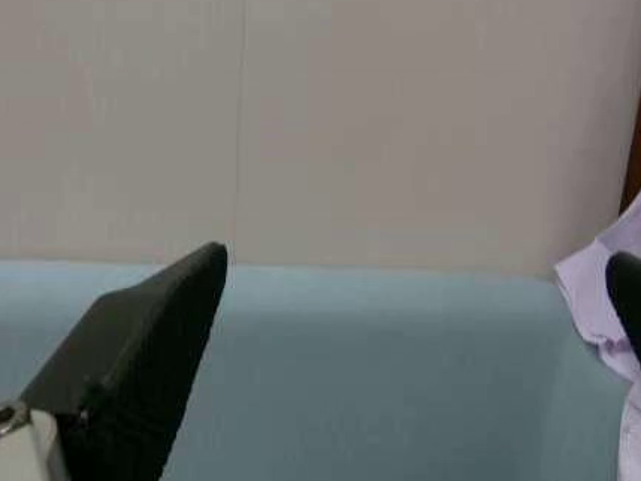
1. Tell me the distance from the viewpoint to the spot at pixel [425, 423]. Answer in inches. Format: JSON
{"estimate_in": 30.5}
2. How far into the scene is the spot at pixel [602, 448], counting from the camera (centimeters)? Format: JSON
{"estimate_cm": 73.7}
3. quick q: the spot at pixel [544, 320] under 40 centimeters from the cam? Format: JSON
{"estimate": false}
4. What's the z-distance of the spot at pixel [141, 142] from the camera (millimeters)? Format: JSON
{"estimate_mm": 684}
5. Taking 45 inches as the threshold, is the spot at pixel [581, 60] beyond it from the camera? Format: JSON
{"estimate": false}
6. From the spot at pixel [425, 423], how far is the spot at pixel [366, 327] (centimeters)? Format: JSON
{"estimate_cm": 17.1}
